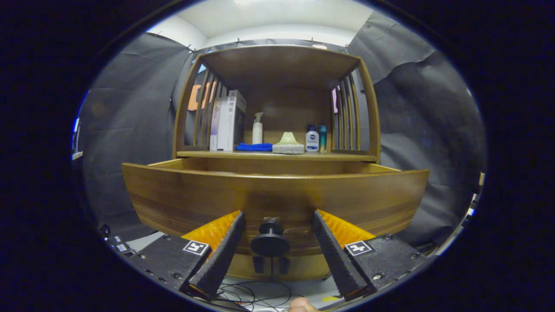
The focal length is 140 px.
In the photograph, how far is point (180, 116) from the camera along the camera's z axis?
28.8 centimetres

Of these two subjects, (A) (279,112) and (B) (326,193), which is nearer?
(B) (326,193)

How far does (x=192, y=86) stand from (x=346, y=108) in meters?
0.56

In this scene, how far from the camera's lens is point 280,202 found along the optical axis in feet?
0.46

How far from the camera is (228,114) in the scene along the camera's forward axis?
1.562ft

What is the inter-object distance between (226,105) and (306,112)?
373 millimetres

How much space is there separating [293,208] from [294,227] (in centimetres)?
3.1

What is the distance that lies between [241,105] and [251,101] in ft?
0.33

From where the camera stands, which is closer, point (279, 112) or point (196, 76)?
point (196, 76)

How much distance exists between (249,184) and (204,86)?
0.47 metres

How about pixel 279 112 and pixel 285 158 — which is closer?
pixel 285 158

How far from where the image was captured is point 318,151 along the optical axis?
25.17 inches

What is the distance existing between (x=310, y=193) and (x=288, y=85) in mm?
639

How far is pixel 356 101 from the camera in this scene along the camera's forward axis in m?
0.39

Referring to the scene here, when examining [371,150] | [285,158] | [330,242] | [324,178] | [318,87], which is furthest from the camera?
[318,87]

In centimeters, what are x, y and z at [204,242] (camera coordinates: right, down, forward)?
(-5.6, 7.1, 7.1)

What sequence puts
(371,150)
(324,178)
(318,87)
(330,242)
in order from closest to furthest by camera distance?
(330,242) → (324,178) → (371,150) → (318,87)

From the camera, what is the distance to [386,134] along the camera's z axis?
2.460 feet

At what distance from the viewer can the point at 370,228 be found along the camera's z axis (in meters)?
0.15

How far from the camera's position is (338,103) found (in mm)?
528

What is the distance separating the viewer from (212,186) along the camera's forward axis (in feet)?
0.44

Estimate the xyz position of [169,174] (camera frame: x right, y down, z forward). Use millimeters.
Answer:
(-139, 23, 131)

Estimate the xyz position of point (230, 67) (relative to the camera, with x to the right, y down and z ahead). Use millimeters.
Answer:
(-204, -412, 409)
